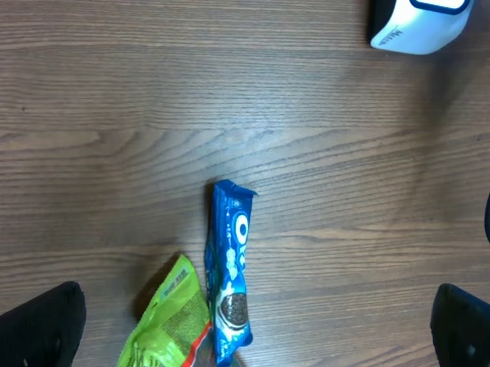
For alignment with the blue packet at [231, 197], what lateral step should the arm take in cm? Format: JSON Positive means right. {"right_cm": -2.3}
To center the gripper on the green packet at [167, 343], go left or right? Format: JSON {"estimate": "left"}
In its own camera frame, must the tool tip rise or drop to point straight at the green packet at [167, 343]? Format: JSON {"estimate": "down"}
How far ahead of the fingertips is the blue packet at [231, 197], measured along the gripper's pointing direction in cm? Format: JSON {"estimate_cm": 22.0}
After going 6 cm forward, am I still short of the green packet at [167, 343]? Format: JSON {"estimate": true}
